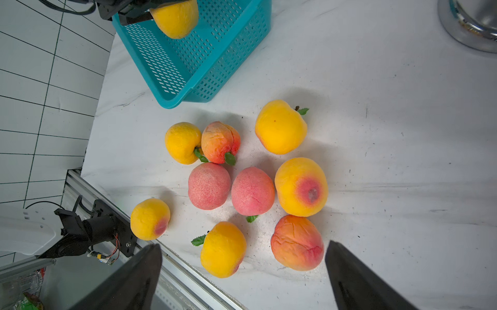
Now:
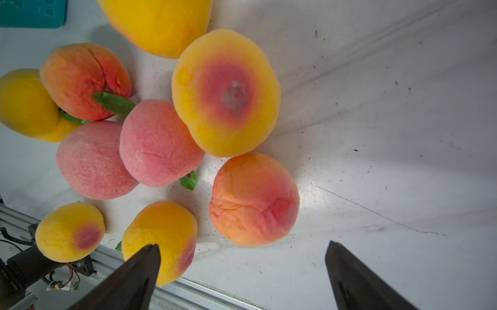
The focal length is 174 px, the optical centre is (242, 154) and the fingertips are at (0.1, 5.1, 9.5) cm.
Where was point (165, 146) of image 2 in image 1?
[262, 197]
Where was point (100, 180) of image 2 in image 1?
[210, 198]
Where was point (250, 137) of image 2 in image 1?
[310, 211]
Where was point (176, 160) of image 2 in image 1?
[264, 206]
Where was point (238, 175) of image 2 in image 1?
[297, 226]
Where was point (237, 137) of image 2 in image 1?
[306, 210]
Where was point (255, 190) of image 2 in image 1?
[306, 237]
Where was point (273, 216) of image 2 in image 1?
[313, 254]
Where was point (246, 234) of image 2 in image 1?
[296, 258]
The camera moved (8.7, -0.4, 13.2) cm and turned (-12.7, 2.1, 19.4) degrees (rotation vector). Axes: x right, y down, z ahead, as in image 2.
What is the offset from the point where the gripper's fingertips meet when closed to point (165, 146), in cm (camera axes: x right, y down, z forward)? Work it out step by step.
Match in image 1: (262, 197)
Lens distortion: small
Corrected for the turn = (262, 197) rotated by (12.7, -2.1, -19.4) degrees = (262, 151)
Shift in x = 262 - 165 = 97 px
Pixels from centre = 262 - 242 = 20 px
Depth = (focal length * move right - pixels from centre * move ahead) / shift = (174 * 8.7 - 20 * 13.2) / 97 = (1513.8 - 264) / 97 = 1249.8 / 97 = 12.9 cm
Right of the camera = (x - centre x) * depth / focal length = (165 - 242) * 12.9 / 174 = -5.7 cm
Down from the camera = (y - centre y) * depth / focal length = (146 - 154) * 12.9 / 174 = -0.6 cm
Offset = (right, down, depth) - fingertips = (-5.7, -0.6, 12.9) - (0.1, 5.1, 9.5) = (-5.8, -5.7, 3.4) cm
Is that point where the fingertips would close? no
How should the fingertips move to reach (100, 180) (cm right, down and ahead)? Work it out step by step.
Match in image 1: (210, 198)
Lens distortion: small
Corrected for the turn = (210, 198) rotated by (12.7, -2.1, -19.4) degrees = (214, 168)
Shift in x = 214 - 100 = 114 px
Pixels from centre = 214 - 242 = -28 px
Depth = (focal length * move right - pixels from centre * move ahead) / shift = (174 * 8.7 - (-28) * 13.2) / 114 = (1513.8 - (-369.6)) / 114 = 1883.4 / 114 = 16.5 cm
Right of the camera: about -13.4 cm
Down from the camera: about 2.3 cm
Offset = (right, down, depth) - fingertips = (-13.4, 2.3, 16.5) - (0.1, 5.1, 9.5) = (-13.5, -2.8, 7.0) cm
Is that point where the fingertips would close? no
